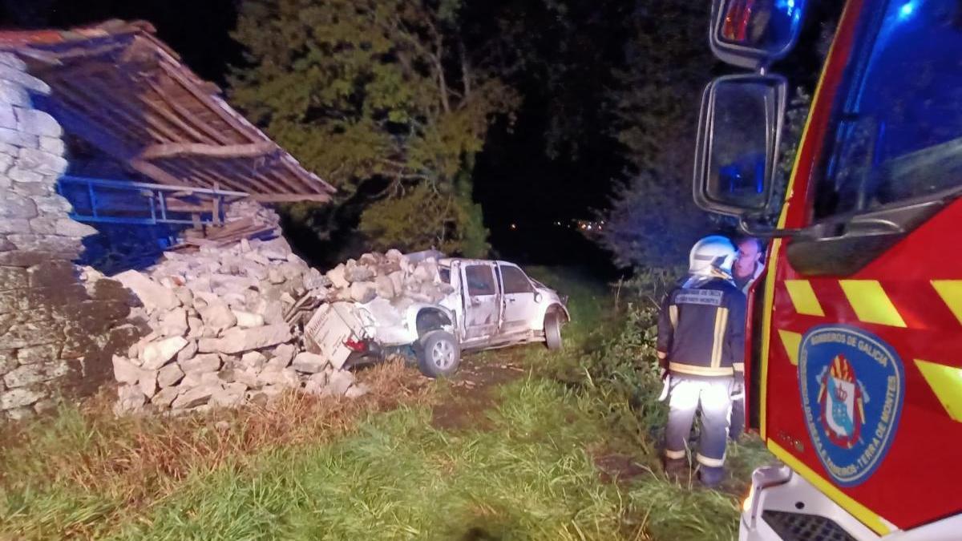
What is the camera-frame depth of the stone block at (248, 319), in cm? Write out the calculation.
Opposite edges: (236, 319), (263, 319)
True size across the view ≈ 28.3 cm
Size in pixels = 263 - 236 = 27 px
Focal length ≈ 620 px
Distance from the camera = focal length * true size / size in pixels = 620 * 28.3 / 27 = 649.9 cm
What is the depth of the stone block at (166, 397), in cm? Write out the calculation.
Opposite edges: (157, 407), (178, 386)
True size across the view ≈ 28.5 cm
Size in pixels = sqrt((178 - 157)^2 + (407 - 386)^2) = 30 px
Distance from the camera = focal length * true size / size in pixels = 620 * 28.5 / 30 = 589.0 cm
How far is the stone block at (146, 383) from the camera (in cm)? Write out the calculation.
Opposite edges: (148, 370), (148, 398)
True size across the view ≈ 25.7 cm
Size in pixels = 398 - 370 = 28 px
Distance from the camera = focal length * true size / size in pixels = 620 * 25.7 / 28 = 569.1 cm
